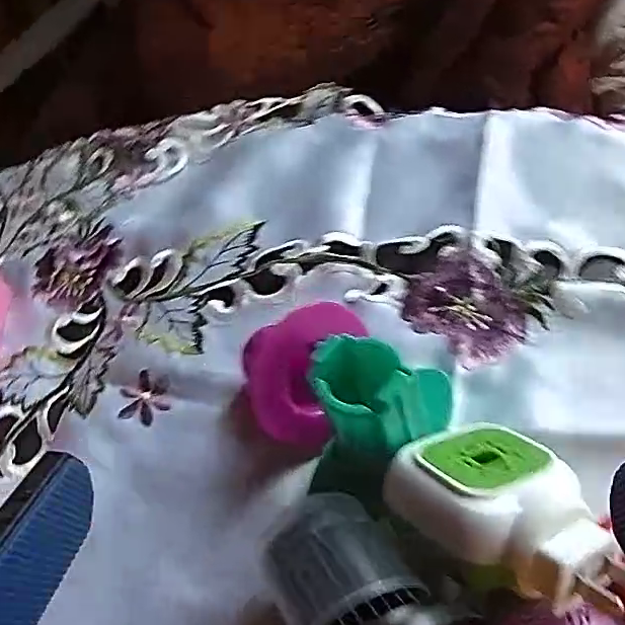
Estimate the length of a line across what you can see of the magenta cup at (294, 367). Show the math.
Actual size ~ 5.8 cm
Endpoints: (268, 440), (319, 302)
Size in the image = sqrt((319 - 268)**2 + (440 - 302)**2) = 147 px
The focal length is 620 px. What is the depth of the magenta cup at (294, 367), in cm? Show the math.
Distance from the camera = focal length * actual size / size in the image = 620 * 5.8 / 147 = 24.5 cm
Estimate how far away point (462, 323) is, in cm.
27.1
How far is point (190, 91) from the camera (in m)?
0.586
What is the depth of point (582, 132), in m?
0.346
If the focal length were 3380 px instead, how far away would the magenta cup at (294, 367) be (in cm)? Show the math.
Distance from the camera = focal length * actual size / size in the image = 3380 * 5.8 / 147 = 133.4 cm
